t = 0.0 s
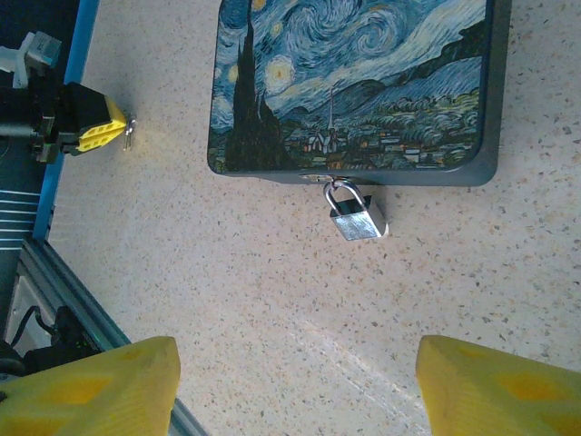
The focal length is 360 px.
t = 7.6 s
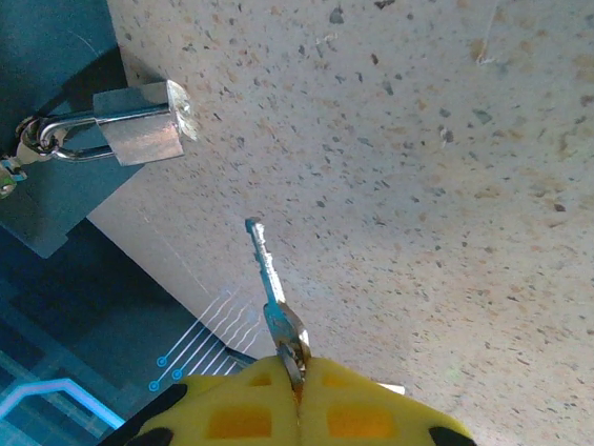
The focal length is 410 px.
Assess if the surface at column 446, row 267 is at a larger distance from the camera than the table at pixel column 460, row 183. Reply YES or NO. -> YES.
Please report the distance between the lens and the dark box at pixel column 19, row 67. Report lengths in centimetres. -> 12.5 cm, roughly.
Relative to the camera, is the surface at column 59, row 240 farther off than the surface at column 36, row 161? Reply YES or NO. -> YES.
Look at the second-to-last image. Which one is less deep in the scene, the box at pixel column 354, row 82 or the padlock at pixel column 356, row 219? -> The box.
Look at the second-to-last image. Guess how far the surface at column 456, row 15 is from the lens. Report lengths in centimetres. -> 15.5 cm or so.
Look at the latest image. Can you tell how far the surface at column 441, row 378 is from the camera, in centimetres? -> It's roughly 19.5 cm from the lens.
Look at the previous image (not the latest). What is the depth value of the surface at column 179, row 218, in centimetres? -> Roughly 38.5 cm from the viewpoint.
